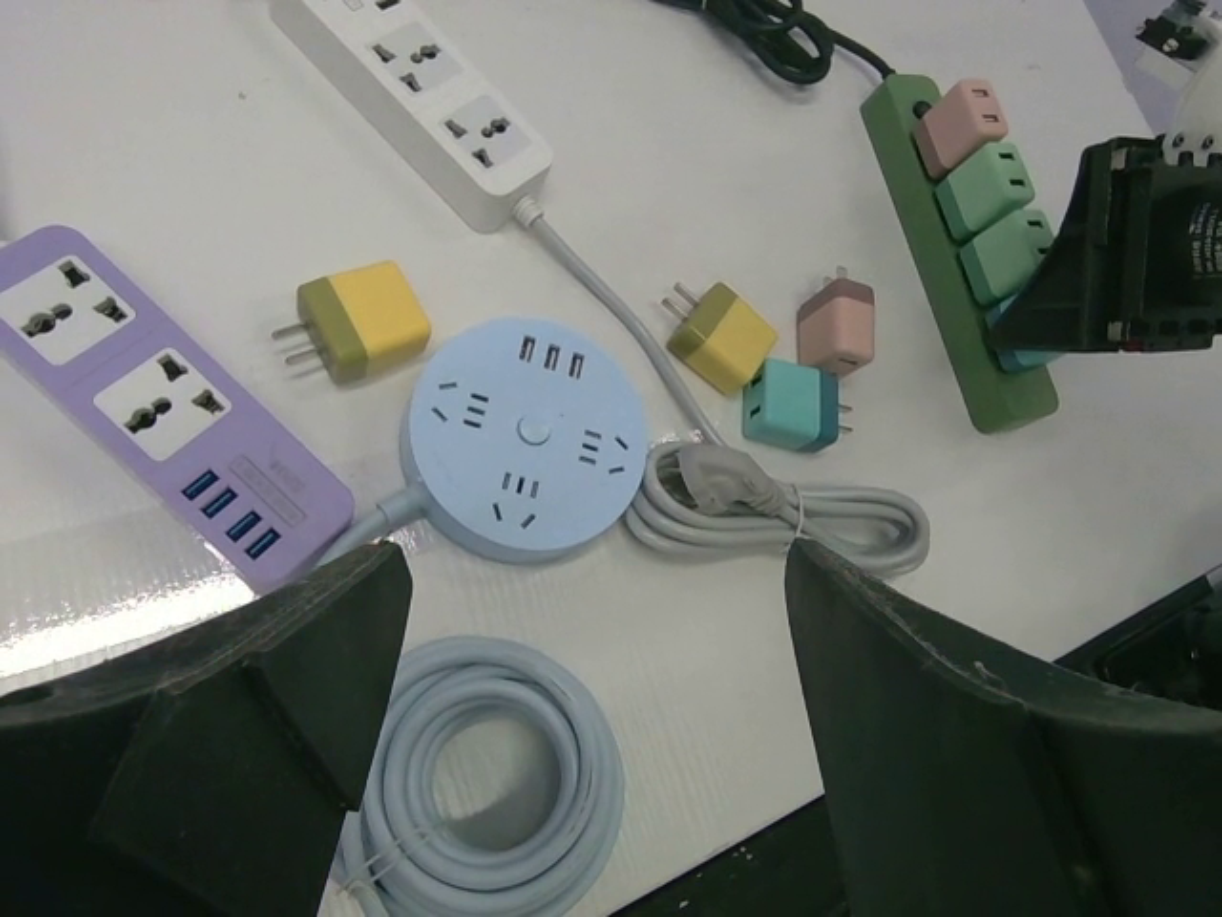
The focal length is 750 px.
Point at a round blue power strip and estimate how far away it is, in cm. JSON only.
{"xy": [524, 434], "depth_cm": 32.2}
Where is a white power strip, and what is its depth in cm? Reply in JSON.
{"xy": [379, 48], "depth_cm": 34.8}
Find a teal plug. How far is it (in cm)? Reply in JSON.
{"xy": [791, 402], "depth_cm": 38.8}
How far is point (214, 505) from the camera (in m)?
0.27
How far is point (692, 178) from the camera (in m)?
0.44
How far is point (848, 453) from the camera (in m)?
0.42
